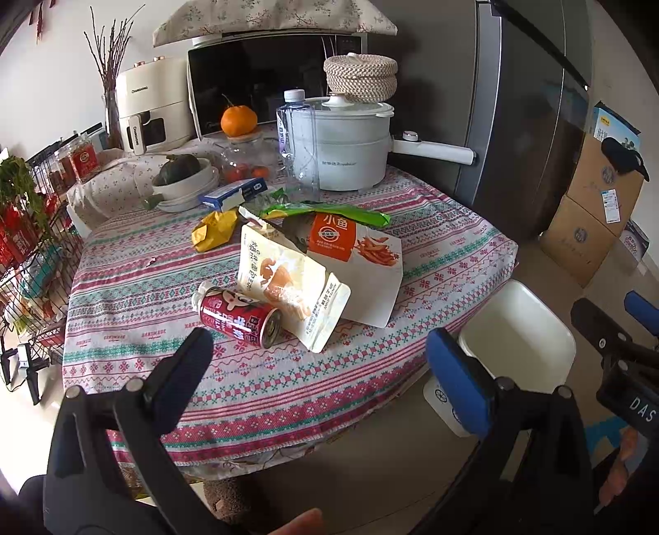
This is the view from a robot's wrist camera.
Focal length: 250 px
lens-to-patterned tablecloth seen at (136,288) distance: 13.2 inches
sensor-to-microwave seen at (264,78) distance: 19.6 inches
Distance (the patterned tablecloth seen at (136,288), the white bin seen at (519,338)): 29.1 inches
